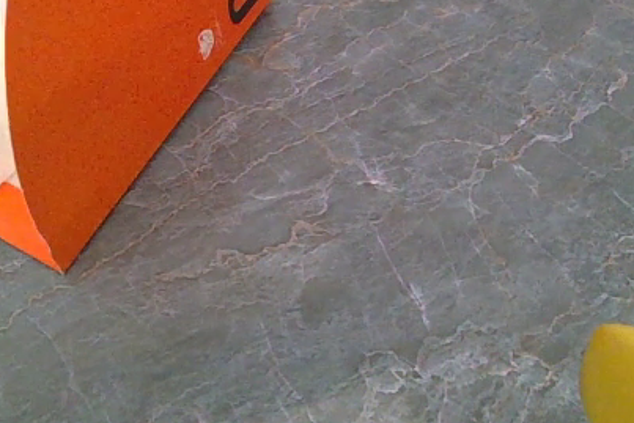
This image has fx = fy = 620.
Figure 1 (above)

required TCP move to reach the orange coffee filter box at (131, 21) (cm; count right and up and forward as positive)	[-3.8, 2.6, 9.0]
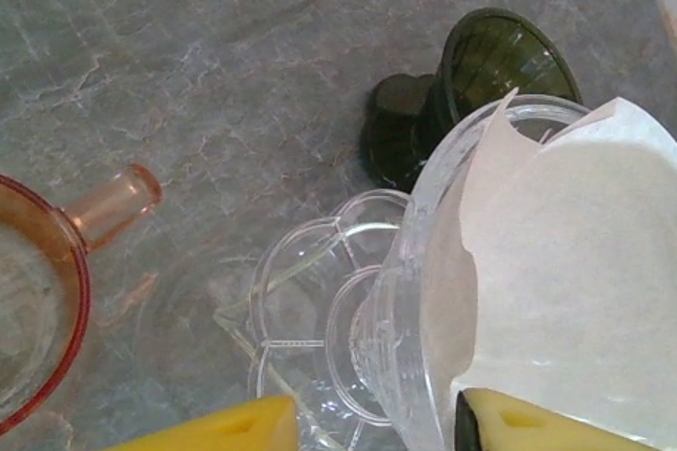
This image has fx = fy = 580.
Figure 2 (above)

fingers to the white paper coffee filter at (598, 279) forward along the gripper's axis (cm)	5.6
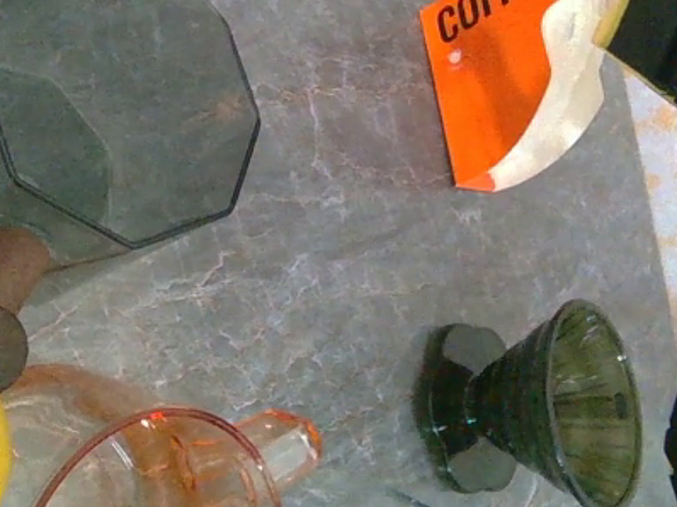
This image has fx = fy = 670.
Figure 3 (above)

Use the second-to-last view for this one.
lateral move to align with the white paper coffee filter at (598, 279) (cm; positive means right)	5.6
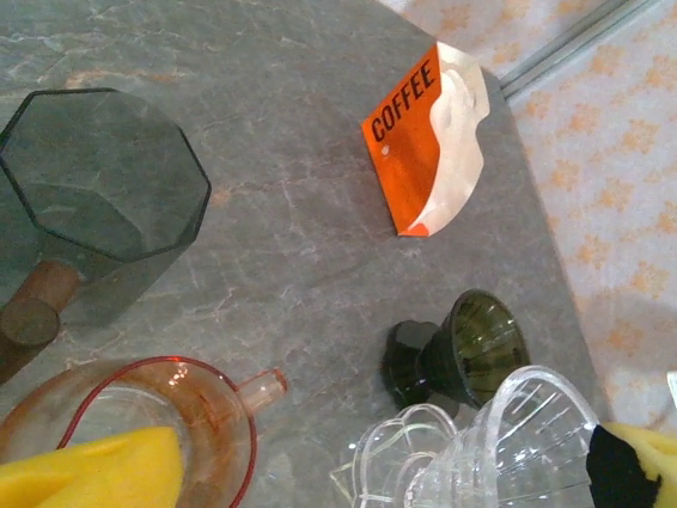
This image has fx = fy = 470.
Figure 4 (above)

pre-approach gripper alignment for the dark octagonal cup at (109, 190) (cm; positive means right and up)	[-11.4, 1.9]
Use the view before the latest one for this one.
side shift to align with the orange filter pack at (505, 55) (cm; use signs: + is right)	10.3
